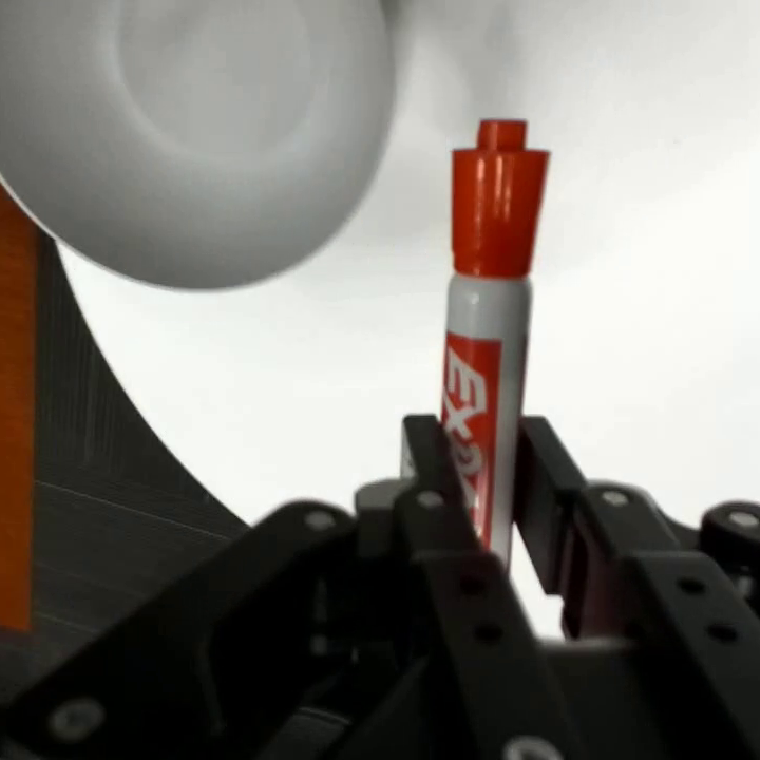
The red cap measures 1.6 cm across.
Physically, the red cap is about 2.9 cm in length.
The red marker is at a depth of 14.9 cm.
